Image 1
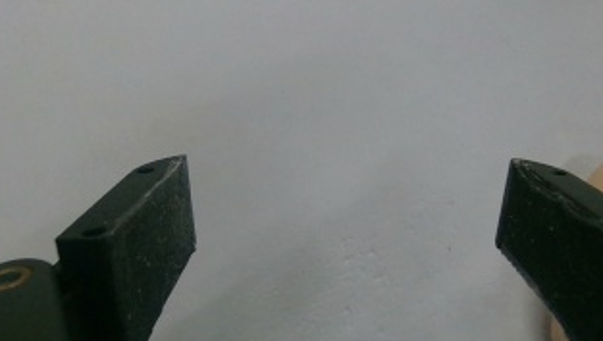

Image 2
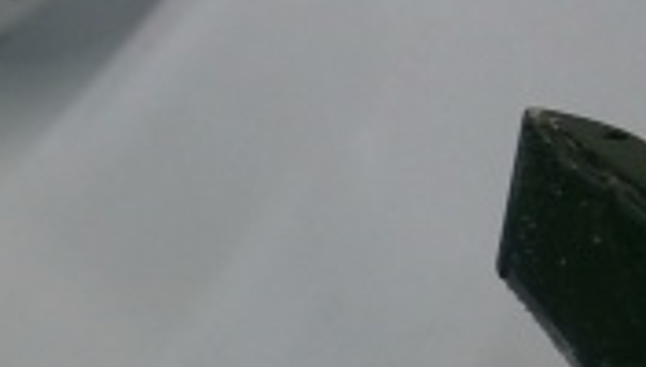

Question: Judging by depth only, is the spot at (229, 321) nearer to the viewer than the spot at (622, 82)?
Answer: yes

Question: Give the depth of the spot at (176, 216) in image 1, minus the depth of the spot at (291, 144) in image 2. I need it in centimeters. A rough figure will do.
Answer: -14cm

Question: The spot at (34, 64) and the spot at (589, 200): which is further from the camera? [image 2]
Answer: the spot at (34, 64)

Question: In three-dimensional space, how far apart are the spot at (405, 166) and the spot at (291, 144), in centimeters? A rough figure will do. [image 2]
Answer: 3cm

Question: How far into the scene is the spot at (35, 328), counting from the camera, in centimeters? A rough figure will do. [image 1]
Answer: 6cm

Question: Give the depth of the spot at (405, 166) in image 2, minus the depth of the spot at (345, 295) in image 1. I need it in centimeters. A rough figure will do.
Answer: 9cm

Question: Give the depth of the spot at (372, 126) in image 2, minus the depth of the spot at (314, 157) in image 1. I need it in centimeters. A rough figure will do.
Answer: 7cm

